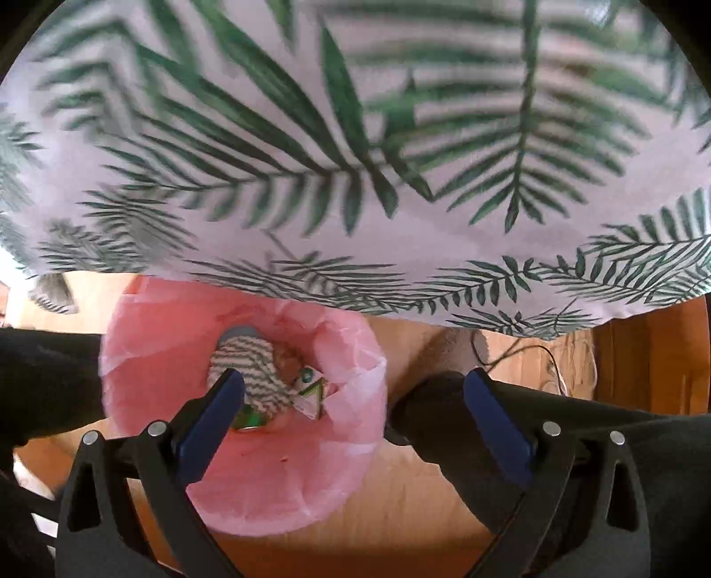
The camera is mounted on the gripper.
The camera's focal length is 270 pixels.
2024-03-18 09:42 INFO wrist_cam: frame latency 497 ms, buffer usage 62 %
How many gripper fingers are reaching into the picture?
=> There are two gripper fingers.
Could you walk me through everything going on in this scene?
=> A cloth printed with green leaves hangs across the top, and below it a round bin lined with a pink bag sits on a wooden floor with some rubbish inside. Two dark gripper fingers with blue pads reach in from the bottom. Dark-clothed legs appear on either side of the bin, and some cables lie on the floor to the right.
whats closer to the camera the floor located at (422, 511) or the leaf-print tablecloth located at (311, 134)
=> the leaf-print tablecloth
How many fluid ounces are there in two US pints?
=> There are 32 US fluid ounces in two US pints.
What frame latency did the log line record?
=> 497 ms
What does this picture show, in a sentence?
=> It shows a gripper held above a pink-lined bin on a wooden floor, beside a white cloth with a green leaf pattern.
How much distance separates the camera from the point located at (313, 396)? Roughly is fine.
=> 45 cm
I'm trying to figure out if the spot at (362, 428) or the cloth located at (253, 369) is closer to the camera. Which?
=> the spot at (362, 428)
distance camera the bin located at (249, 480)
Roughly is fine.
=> 27 cm
